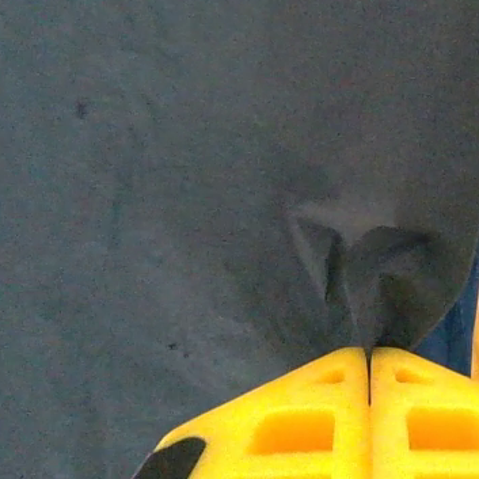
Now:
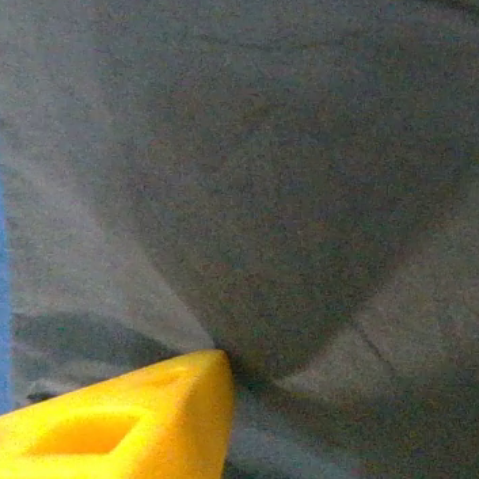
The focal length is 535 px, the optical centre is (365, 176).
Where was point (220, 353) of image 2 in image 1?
on the gripper
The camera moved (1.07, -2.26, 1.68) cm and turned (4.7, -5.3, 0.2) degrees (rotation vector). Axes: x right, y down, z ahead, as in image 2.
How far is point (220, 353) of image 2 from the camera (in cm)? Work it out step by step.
In image 1: it moves with the camera, so can't triangulate
Depth by eye ~ 8.6 cm
